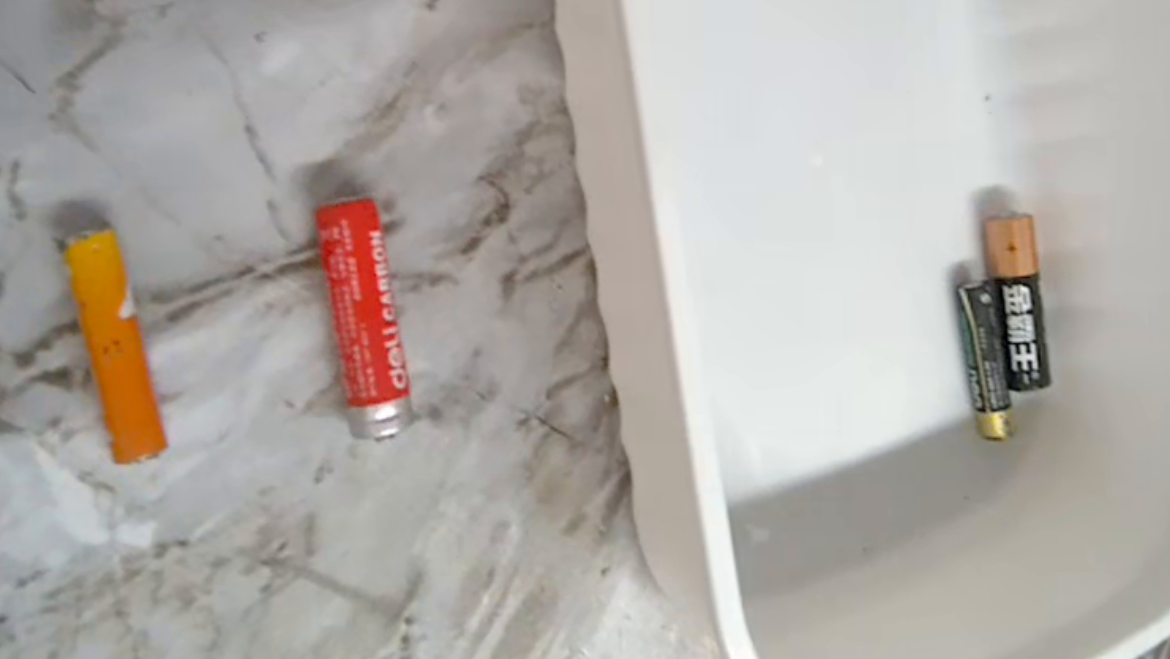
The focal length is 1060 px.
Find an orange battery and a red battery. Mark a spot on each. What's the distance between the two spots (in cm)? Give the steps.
Orange battery: pixel (98, 261), depth ≈ 20.8 cm
Red battery: pixel (351, 241), depth ≈ 22.6 cm
Difference in the image plane ≈ 4.4 cm
Depth difference = 22.6 - 20.8 = 1.8 cm
Straight-line distance = √(difference in the image plane² + depth difference²) = √(4.4² + 1.8²) = 4.8 cm
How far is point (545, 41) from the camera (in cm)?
26.0
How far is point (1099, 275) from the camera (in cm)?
30.1
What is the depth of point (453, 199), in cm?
24.9
